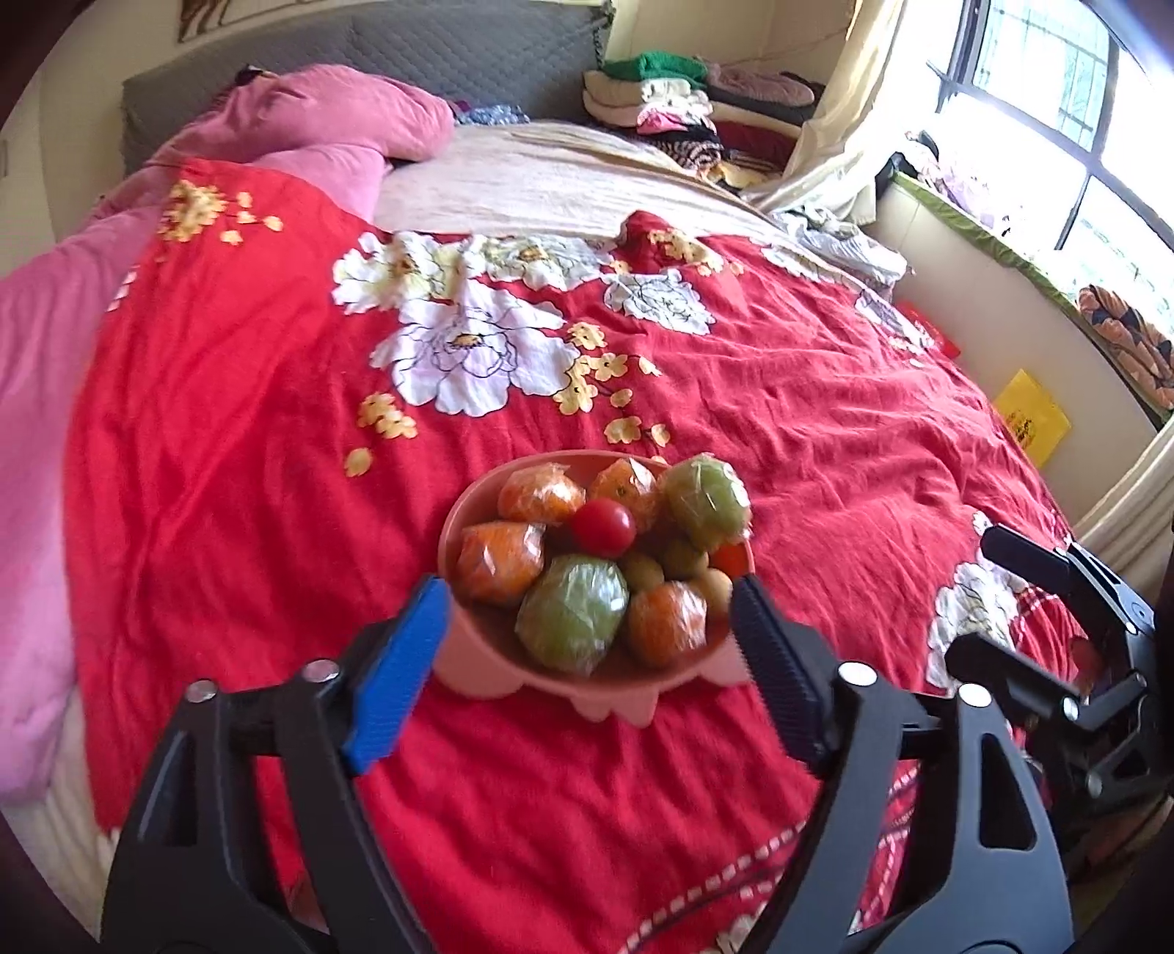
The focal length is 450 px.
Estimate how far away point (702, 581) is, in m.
0.21
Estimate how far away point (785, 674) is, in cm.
7.7
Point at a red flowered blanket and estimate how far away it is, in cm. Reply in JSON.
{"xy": [299, 385], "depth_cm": 26.5}
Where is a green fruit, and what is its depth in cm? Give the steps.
Location: (569, 617)
Opposite edges: (529, 591), (616, 631)
Apparent span = √((616 - 529)² + (631 - 591)²) = 96 px
True span ≈ 4.1 cm
Distance from the camera = focal length · true span / apparent span = 450 · 4.1 / 96 = 19.2 cm
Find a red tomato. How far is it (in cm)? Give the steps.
Location: (601, 525)
Opposite edges: (581, 506), (626, 550)
Apparent span = √((626 - 581)² + (550 - 506)²) = 63 px
True span ≈ 2.9 cm
Distance from the camera = focal length · true span / apparent span = 450 · 2.9 / 63 = 20.7 cm
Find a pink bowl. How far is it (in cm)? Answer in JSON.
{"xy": [483, 660], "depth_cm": 17.4}
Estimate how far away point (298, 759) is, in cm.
4.6
